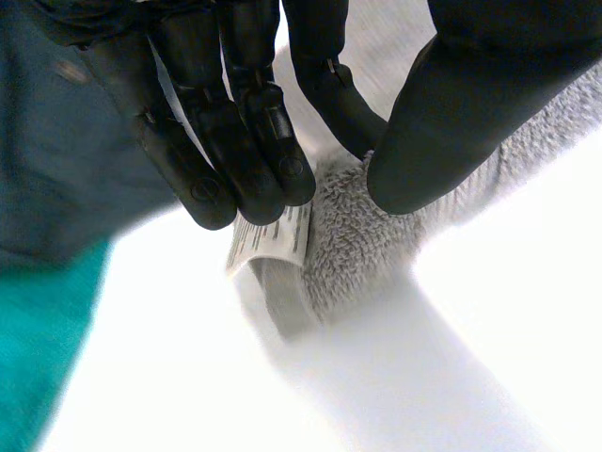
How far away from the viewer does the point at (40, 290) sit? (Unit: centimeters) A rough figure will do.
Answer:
Roughly 28 cm.
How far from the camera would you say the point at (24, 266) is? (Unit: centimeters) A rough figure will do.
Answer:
28 cm from the camera.
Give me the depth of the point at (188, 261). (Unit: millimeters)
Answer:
Somewhere near 255 mm.
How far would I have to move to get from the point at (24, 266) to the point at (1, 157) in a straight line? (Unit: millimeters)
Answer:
I'd say 81 mm.
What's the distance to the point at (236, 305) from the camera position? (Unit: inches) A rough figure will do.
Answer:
Roughly 9 in from the viewpoint.
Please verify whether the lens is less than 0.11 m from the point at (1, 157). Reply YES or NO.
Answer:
NO
